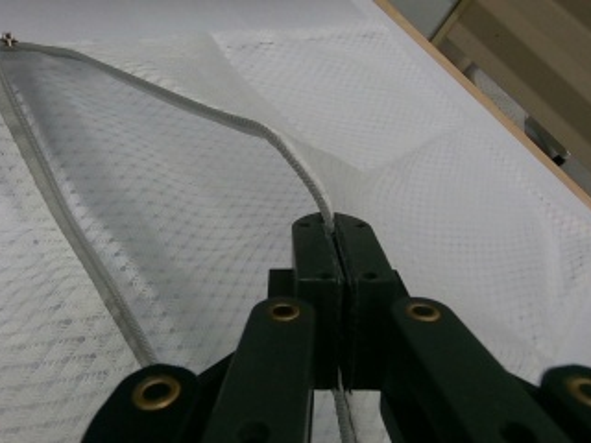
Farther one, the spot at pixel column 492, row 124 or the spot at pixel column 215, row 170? the spot at pixel column 492, row 124
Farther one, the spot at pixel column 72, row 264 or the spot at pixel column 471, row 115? the spot at pixel column 471, row 115
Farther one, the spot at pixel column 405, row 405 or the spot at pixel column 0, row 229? the spot at pixel column 0, row 229
